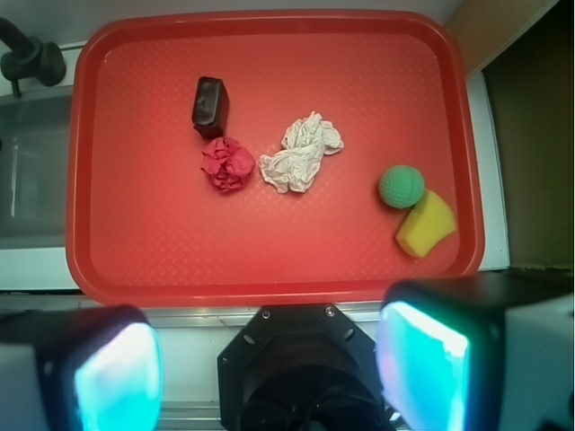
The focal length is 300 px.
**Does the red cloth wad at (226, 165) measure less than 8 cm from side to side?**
yes

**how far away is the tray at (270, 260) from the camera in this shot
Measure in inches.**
11.6 in.

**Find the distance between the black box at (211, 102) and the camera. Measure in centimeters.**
Its depth is about 27.4 cm.

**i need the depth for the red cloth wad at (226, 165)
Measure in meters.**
I'd estimate 0.283 m.

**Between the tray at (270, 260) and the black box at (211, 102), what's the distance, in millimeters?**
Just about 161 mm.

